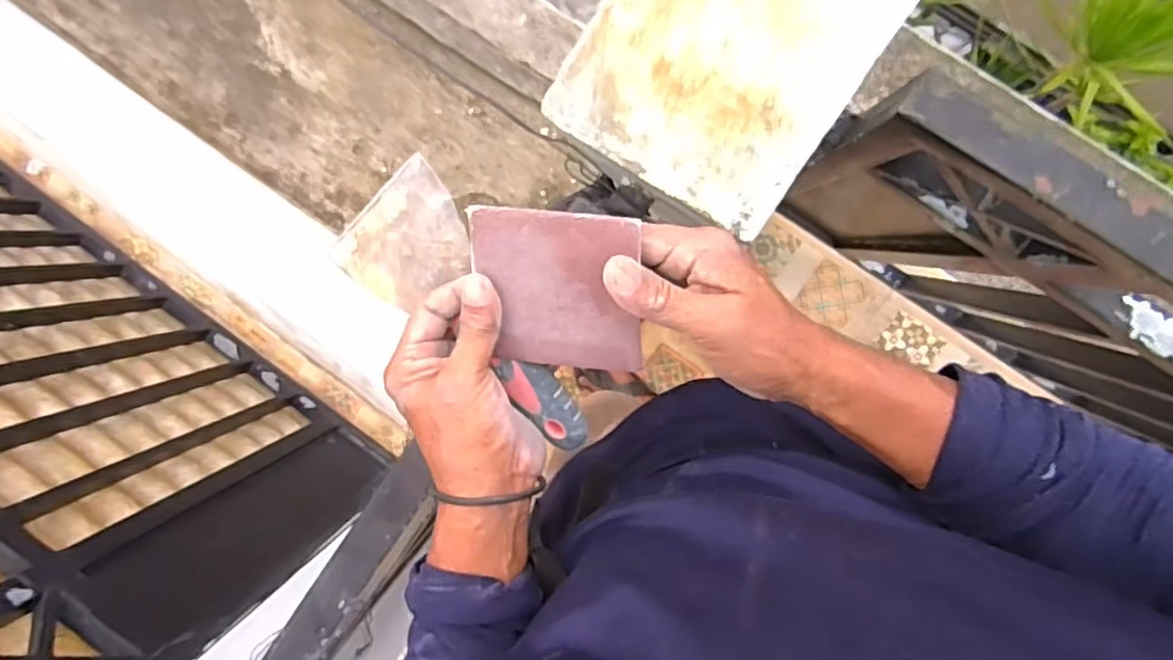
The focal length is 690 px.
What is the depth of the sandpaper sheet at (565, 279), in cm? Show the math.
Endpoints: (471, 260), (640, 260)
Real size ≈ 9.7 cm
Size in the image = 640 - 471 = 169 px
Distance from the camera = focal length * real size / size in the image = 690 * 9.7 / 169 = 39.6 cm
